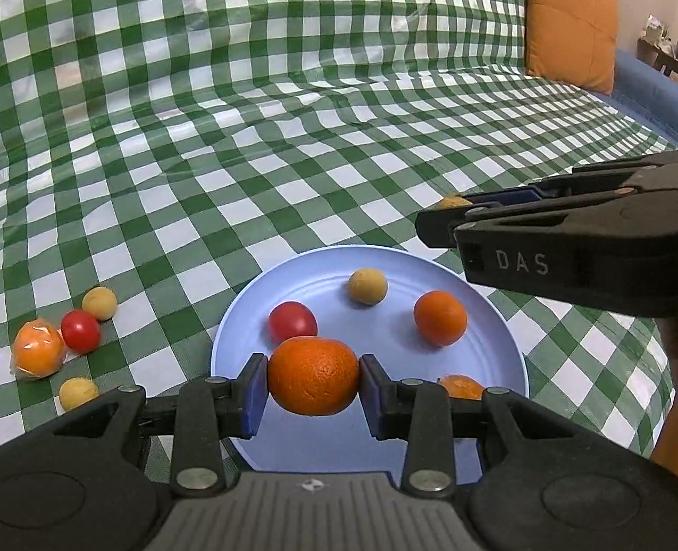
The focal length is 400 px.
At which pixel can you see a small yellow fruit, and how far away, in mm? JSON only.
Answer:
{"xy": [368, 286], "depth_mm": 280}

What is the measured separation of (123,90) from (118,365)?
0.38m

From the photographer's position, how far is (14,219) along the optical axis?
11.82 inches

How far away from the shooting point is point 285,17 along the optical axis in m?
0.50

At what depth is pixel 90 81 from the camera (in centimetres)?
38.5

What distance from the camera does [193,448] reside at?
0.224 ft

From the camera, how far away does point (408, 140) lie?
1.579 ft

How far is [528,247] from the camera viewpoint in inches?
3.80

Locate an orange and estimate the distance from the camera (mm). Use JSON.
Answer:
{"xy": [315, 375], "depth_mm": 132}

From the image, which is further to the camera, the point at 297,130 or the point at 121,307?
the point at 297,130

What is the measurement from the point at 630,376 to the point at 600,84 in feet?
3.80

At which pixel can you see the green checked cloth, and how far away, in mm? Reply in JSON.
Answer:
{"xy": [273, 125], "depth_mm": 455}

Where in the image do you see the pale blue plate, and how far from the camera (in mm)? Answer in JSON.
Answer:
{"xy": [241, 306], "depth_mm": 252}

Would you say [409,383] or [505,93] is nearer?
[409,383]

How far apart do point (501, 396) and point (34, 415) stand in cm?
26.8

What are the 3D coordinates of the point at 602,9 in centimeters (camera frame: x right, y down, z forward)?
(84.1, -81.5, 81.1)

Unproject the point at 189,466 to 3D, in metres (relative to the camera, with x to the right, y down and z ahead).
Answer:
(-0.027, 0.035, 0.062)

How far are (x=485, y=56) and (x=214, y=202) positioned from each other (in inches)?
30.51

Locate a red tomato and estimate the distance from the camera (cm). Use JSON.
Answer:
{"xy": [293, 320], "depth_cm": 24.5}

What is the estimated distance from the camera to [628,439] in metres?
0.22

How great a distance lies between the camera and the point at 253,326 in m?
0.26

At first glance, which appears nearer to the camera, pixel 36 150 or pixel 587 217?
pixel 587 217
